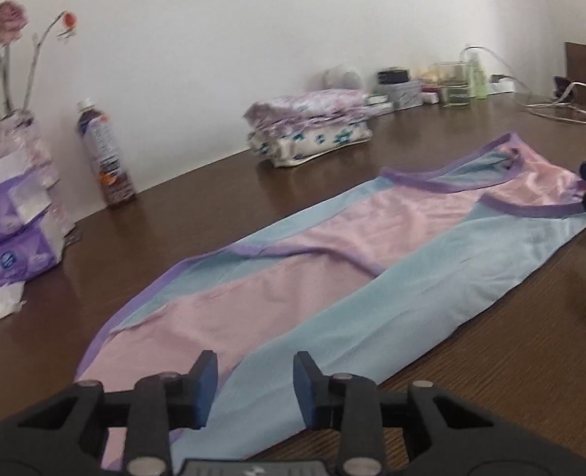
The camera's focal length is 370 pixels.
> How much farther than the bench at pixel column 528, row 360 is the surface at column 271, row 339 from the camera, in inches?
2.4 inches
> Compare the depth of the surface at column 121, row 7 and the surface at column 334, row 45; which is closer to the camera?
the surface at column 121, row 7
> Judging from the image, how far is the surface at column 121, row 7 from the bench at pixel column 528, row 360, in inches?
31.0 inches
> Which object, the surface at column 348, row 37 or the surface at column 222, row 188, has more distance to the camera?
the surface at column 348, row 37
